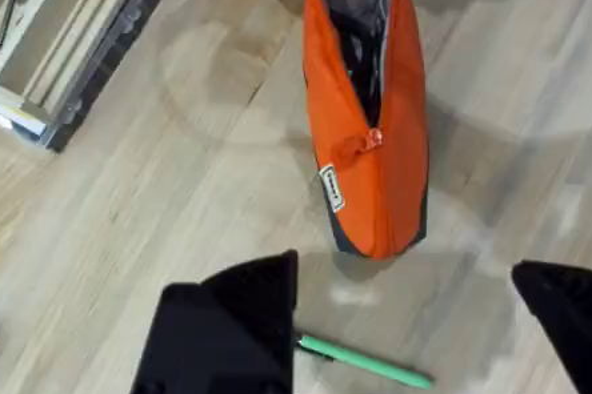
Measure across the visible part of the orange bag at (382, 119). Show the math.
Actual span ≈ 8.9 cm
Opposite edges: (310, 123), (424, 118)
Span in pixels = √((424 − 310)² + (123 − 118)²) = 114 px
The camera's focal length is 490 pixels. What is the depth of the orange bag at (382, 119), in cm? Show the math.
Depth = focal length × actual span ÷ span in pixels = 490 × 8.9 ÷ 114 = 38.3 cm
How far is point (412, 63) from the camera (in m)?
0.38
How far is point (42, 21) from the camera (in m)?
0.42
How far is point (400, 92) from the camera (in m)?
0.36
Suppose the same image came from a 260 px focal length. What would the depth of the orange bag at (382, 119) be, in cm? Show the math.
Depth = focal length × actual span ÷ span in pixels = 260 × 8.9 ÷ 114 = 20.3 cm
